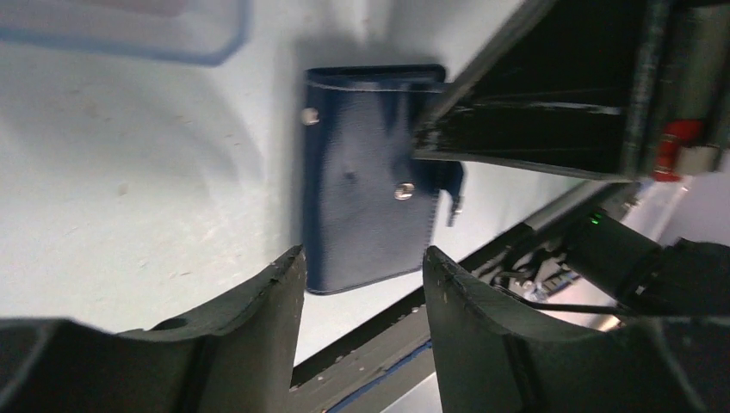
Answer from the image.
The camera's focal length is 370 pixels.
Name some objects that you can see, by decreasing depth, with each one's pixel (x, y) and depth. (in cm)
- dark blue pouch: [369, 207]; 17.5 cm
- clear plastic container: [200, 32]; 11.5 cm

